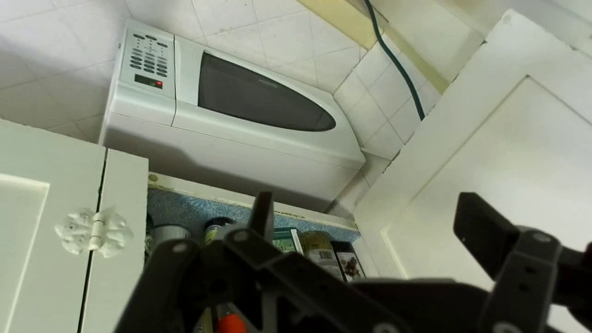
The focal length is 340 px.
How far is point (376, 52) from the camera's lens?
0.764 meters

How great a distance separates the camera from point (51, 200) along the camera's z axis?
312 millimetres

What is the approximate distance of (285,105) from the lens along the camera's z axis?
67.1 cm

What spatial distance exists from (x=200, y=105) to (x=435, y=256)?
1.348ft

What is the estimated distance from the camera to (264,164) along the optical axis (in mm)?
592

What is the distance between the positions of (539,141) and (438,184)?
0.452 ft

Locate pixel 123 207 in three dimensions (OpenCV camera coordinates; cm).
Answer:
(-18.0, 4.1, 35.1)

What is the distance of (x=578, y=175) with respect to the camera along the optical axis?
1.147ft

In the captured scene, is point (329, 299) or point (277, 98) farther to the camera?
point (277, 98)

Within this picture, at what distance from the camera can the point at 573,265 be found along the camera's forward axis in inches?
4.32

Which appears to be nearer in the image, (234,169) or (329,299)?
(329,299)

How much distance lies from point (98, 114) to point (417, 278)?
69.8 centimetres

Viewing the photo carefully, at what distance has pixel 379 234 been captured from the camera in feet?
1.931

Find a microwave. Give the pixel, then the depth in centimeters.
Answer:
[231, 111], 54.7 centimeters

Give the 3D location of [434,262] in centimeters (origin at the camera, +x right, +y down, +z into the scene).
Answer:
(19.6, 13.6, 48.8)

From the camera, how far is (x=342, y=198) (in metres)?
0.735

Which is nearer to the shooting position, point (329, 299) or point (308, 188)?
point (329, 299)

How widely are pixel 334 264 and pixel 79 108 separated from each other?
0.601 m
